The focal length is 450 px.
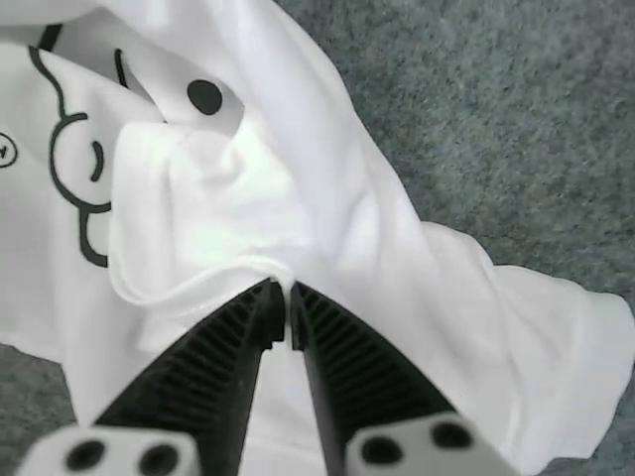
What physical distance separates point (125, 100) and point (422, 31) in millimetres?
95

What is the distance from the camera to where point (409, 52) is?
0.143 meters

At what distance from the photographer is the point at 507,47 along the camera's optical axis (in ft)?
0.467

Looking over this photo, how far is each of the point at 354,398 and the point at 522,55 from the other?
119 millimetres

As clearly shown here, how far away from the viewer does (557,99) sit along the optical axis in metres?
0.147

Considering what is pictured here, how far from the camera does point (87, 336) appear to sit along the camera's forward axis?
0.161 m

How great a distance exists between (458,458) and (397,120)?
4.18 inches

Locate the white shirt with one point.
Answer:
(248, 198)

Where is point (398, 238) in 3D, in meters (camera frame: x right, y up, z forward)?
(0.028, -0.002, 0.147)

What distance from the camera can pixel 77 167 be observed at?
0.485ft

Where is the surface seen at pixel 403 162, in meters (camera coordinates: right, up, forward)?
(0.031, 0.024, 0.153)

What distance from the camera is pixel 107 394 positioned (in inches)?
6.52

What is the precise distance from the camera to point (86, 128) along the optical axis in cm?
14.4

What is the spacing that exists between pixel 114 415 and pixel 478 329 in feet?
0.392

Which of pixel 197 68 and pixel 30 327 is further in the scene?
pixel 30 327

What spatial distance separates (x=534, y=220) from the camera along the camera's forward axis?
0.527ft

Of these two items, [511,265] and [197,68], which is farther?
[511,265]

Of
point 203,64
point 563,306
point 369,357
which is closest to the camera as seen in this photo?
point 369,357
